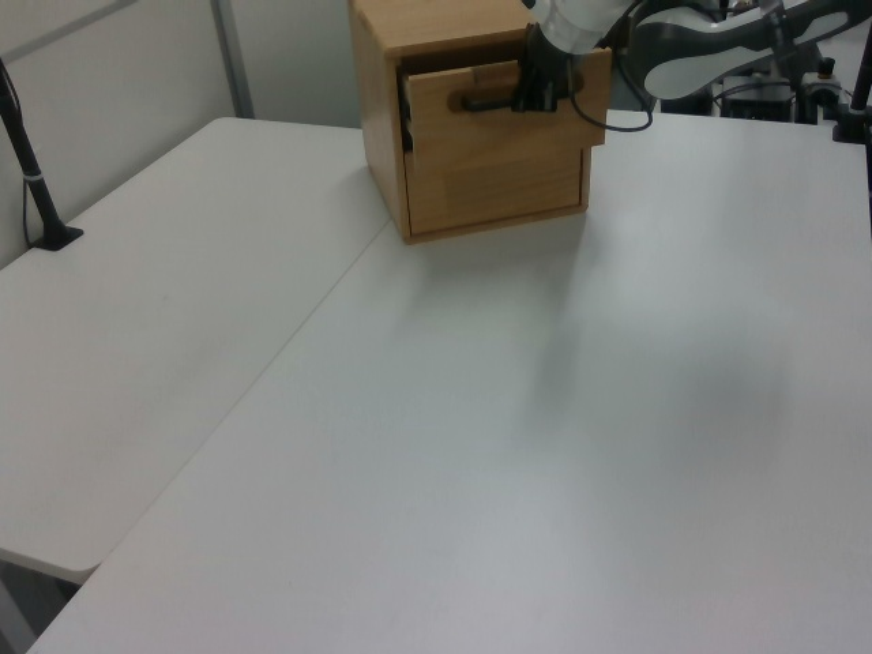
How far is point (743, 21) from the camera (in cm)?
86.2
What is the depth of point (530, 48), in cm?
106.1
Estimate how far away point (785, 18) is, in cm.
84.1
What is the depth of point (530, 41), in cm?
105.9
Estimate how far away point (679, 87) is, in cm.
91.7
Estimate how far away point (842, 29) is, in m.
0.86
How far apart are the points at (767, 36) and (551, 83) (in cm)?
30.1
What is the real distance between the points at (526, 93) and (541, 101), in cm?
5.1
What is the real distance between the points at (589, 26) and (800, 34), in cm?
23.2
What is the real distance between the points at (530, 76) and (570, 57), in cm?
7.6
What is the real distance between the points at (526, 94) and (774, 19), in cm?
36.9
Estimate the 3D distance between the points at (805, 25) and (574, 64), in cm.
29.3
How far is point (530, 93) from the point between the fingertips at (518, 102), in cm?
5.1
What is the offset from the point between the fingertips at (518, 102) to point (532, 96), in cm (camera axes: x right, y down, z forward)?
1.4, 0.5, -5.2
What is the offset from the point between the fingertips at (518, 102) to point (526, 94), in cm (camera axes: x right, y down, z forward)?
0.5, 0.5, -6.0
